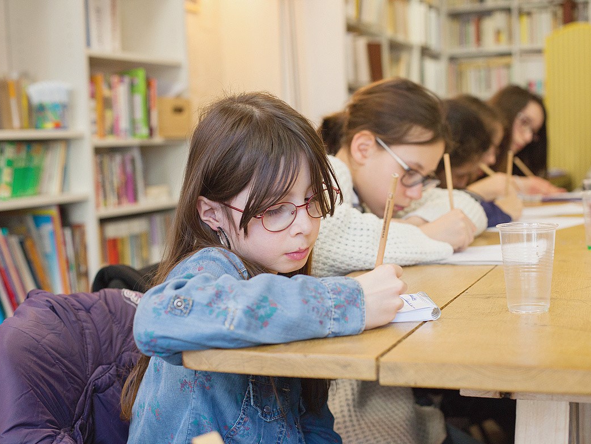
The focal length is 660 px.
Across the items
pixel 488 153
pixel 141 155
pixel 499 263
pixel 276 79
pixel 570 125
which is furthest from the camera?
pixel 570 125

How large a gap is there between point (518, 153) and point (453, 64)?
8.08ft

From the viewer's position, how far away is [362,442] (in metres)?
1.55

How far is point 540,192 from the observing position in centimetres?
311

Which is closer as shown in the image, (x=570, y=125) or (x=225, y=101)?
(x=225, y=101)

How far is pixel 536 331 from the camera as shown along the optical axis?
0.84m

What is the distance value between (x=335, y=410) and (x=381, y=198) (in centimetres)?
57

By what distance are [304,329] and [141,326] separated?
0.67 ft

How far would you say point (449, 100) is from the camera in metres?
2.66

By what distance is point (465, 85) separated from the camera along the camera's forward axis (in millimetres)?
6016

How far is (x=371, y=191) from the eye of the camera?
1795mm

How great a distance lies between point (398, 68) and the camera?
193 inches

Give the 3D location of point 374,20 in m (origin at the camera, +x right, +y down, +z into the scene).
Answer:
(0.53, -1.36, 4.46)

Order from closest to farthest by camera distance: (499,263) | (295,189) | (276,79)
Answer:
(295,189) → (499,263) → (276,79)

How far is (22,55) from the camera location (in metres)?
2.75

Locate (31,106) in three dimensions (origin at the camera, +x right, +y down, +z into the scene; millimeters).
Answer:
(-1053, -460, 2635)

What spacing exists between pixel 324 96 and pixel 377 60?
530 mm

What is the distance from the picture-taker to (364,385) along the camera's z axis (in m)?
1.67

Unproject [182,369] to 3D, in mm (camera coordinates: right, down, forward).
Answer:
(-168, 219, 981)

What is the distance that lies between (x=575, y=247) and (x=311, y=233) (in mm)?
818

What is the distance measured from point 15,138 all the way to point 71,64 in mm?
436

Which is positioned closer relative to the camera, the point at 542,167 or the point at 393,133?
the point at 393,133
